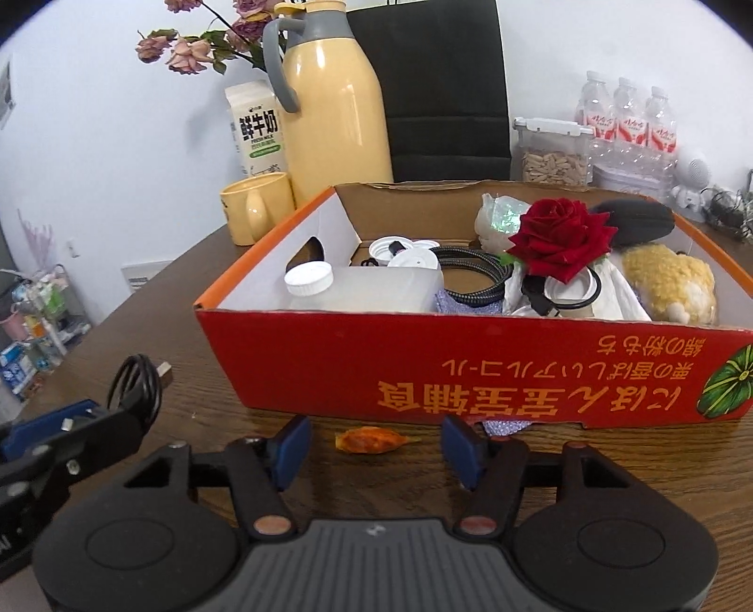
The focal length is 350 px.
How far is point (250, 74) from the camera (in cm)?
53.0
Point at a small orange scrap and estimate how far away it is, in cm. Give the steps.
Location: (370, 440)
Edge pixels: (335, 440), (415, 440)
Span in the image = 415 - 335 = 80 px
True span ~ 3.9 cm
Distance from the camera = focal length * true span / span in the image = 350 * 3.9 / 80 = 17.1 cm
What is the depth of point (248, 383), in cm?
17.7
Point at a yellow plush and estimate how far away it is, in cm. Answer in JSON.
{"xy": [668, 283], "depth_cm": 14.5}
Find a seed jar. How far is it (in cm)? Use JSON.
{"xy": [553, 156], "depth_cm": 39.4}
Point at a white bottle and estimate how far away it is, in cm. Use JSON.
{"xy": [358, 285], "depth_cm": 20.0}
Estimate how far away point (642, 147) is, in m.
0.383
